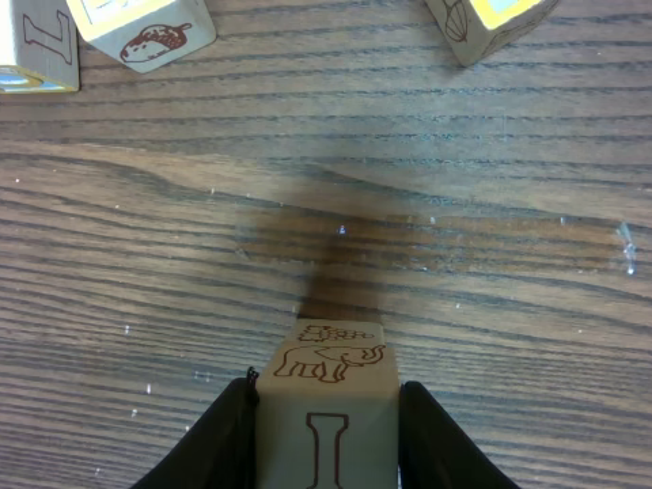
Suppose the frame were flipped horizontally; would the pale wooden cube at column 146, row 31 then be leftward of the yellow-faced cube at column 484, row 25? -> no
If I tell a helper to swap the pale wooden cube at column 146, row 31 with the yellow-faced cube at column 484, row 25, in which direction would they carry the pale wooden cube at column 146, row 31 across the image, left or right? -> right
